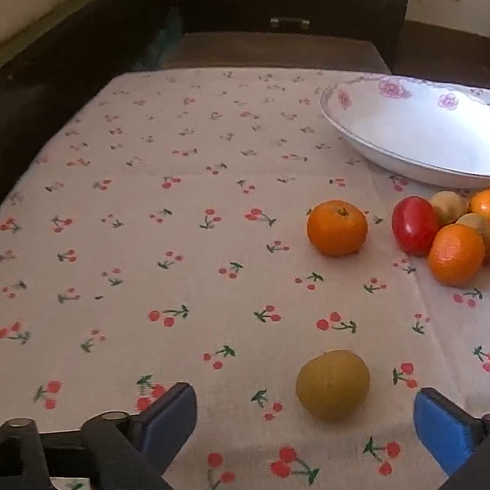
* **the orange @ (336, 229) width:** 0.034 metres
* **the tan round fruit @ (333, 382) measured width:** 0.030 metres
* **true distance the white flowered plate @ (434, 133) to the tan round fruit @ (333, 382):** 0.284 metres
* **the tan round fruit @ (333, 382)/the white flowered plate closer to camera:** the tan round fruit
